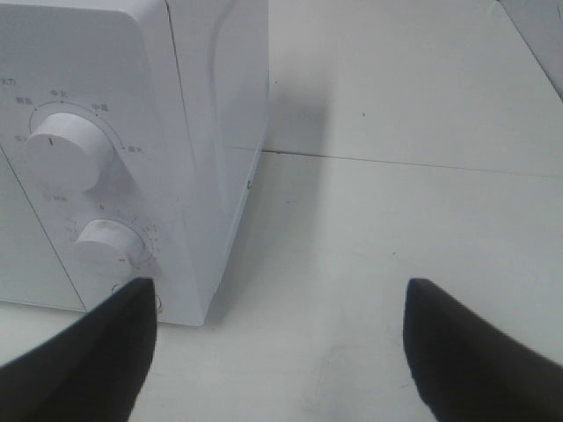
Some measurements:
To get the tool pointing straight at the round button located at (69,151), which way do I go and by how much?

Left: 0.098m and up: 0.017m

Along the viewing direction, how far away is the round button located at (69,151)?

0.208m

